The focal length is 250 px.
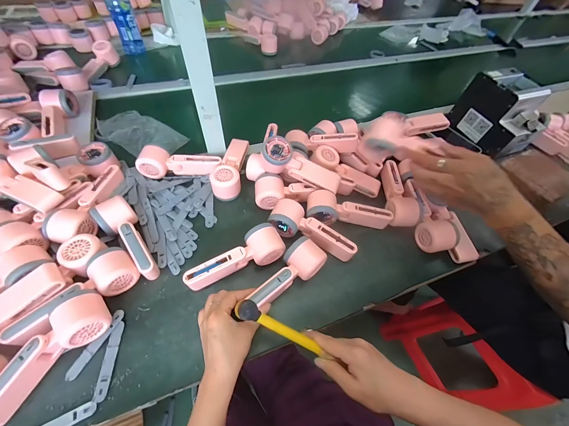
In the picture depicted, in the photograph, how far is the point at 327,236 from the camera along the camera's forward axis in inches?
17.49

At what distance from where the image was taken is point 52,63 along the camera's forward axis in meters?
0.669

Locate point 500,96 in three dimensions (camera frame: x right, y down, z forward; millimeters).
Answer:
(524, -284, 602)

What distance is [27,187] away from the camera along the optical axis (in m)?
0.426

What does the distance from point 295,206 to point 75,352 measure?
1.295 ft

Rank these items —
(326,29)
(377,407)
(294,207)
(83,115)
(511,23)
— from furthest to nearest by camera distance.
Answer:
(511,23), (326,29), (83,115), (294,207), (377,407)

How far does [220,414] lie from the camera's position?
11.53 inches

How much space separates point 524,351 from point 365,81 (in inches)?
76.92

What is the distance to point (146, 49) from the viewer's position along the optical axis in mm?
848

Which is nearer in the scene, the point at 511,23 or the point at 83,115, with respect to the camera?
the point at 83,115

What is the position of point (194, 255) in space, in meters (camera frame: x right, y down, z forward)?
(-0.161, 0.076, 0.442)

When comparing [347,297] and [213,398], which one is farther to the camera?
[347,297]

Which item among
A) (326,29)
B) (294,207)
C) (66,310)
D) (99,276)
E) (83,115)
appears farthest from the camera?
(326,29)

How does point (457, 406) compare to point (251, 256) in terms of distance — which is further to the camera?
point (251, 256)

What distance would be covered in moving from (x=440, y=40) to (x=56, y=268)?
5.099 feet

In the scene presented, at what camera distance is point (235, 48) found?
999 mm

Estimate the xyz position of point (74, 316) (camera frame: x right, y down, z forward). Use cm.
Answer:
(-27.5, 13.6, 32.4)

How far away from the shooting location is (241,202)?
52.1cm

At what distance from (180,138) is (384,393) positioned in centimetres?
62.0

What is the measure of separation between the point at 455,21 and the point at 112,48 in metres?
1.491

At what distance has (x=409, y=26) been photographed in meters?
1.243

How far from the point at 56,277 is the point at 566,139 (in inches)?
45.74

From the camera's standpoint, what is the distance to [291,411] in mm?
460
